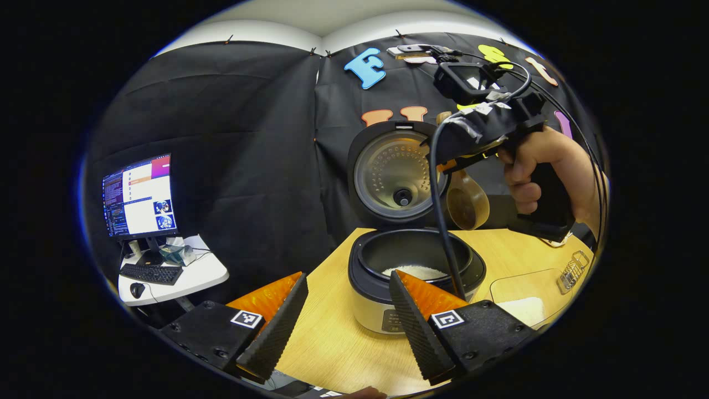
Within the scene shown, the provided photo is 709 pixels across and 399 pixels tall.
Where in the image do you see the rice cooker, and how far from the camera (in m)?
(387, 311), 0.167 m

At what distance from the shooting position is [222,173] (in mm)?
630

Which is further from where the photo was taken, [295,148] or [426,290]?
[295,148]

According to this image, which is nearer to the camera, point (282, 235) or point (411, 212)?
point (411, 212)

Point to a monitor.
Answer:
[138,194]

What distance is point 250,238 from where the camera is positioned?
29.25 inches

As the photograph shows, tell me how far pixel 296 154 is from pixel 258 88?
475mm

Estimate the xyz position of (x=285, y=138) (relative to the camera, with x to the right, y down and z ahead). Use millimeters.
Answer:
(-339, -352, 776)

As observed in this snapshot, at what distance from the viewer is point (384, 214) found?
1.132 feet

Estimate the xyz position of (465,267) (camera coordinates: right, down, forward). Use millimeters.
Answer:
(143, 98, 176)

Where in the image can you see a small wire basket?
(573,265)

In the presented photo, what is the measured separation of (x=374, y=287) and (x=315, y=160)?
0.81 meters

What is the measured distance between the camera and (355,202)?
0.35 meters

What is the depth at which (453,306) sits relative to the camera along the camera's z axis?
0.07m

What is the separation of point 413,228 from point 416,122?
228 mm

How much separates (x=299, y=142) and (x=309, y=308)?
0.81 meters

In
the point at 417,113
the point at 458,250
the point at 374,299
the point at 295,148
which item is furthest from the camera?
the point at 295,148

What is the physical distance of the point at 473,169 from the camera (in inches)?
21.97

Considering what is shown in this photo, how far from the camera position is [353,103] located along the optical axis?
0.76 m

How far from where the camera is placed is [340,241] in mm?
954

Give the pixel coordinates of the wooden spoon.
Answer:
(468, 204)
